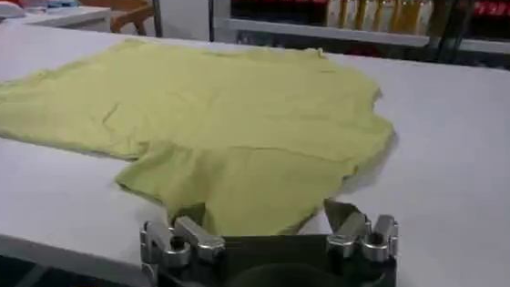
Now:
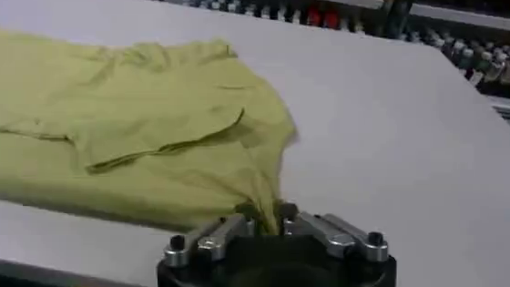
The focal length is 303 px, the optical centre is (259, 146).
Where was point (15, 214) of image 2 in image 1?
[128, 221]
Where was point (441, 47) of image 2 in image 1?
hidden
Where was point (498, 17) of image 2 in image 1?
out of view
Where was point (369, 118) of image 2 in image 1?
[466, 135]
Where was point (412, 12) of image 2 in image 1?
[461, 47]
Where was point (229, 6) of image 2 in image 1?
hidden
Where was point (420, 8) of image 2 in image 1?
[470, 43]
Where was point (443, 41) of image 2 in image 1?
hidden
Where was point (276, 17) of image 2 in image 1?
hidden
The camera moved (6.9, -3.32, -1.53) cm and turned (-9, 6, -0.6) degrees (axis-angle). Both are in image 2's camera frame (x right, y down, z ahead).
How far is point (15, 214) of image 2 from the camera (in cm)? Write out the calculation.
Same point in image 1: (128, 221)
Lens distortion: small
Without the rotation = (128, 221) rotated by (9, -6, 0.6) degrees = (92, 173)
Parallax in x = 92 - 15 = 77 px
Pixels from centre = 92 - 259 = -167 px
Depth = (focal length * move right - pixels from centre * move ahead) / parallax = (303 * 6.9 - (-167) * (-1.53)) / 77 = (2090.7 - 255.51) / 77 = 1835.19 / 77 = 23.8 cm
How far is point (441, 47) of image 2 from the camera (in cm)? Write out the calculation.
Same point in image 1: hidden, so can't triangulate
Estimated depth: about 132.3 cm
